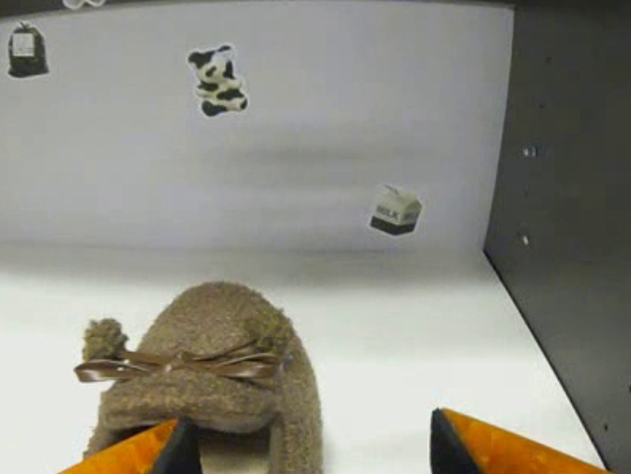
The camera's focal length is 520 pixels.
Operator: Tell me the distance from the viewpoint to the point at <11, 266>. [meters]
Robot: Approx. 0.366 m
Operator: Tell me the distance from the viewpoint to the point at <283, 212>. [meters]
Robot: Approx. 0.377 m
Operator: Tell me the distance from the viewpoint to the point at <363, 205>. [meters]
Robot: Approx. 0.376 m
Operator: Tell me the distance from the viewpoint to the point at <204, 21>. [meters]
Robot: Approx. 0.295 m
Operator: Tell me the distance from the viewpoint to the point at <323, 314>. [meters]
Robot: Approx. 0.329 m
